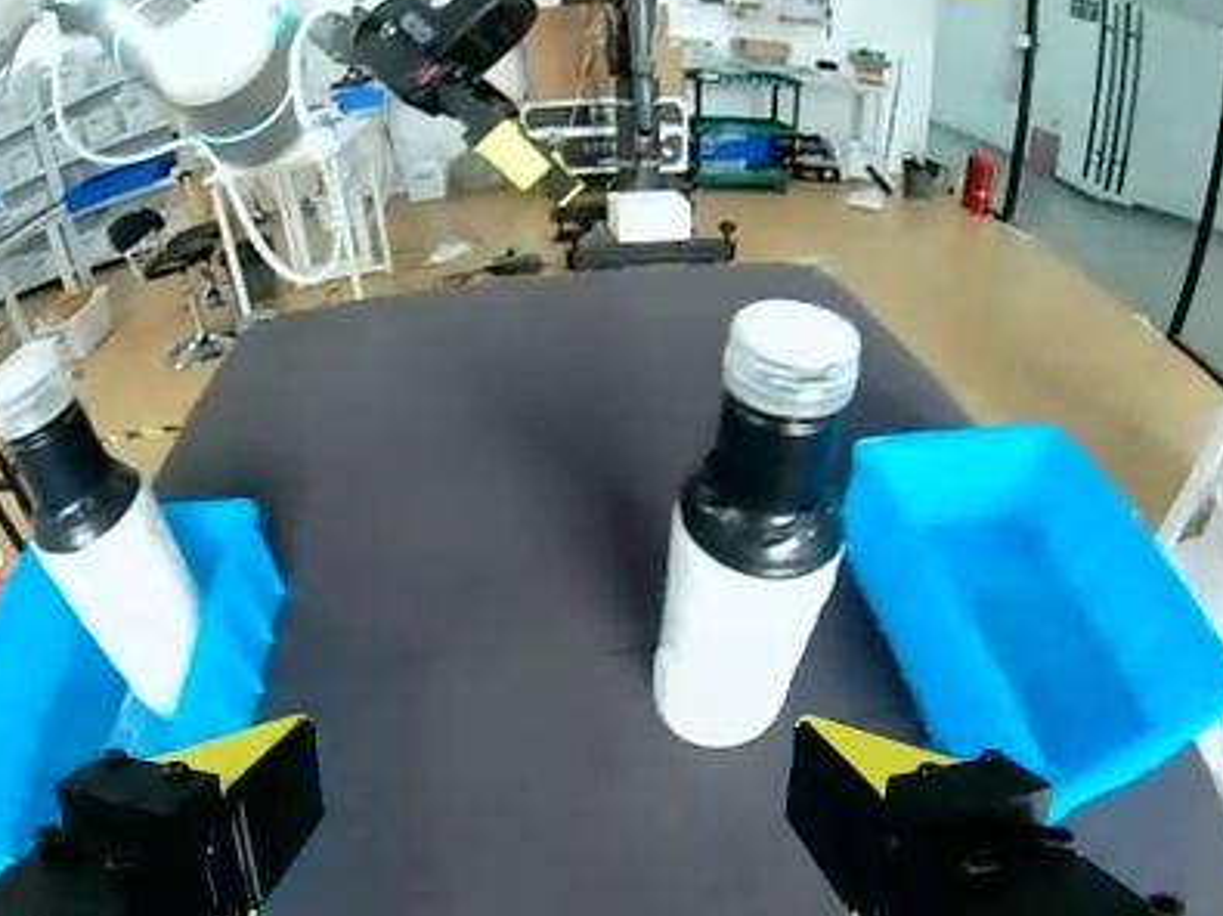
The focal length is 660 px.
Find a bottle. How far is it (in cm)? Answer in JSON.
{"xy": [753, 552], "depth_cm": 20.7}
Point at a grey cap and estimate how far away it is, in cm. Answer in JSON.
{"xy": [794, 351], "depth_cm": 17.5}
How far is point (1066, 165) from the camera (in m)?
2.718
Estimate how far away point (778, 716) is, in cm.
30.1
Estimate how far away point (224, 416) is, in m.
0.518
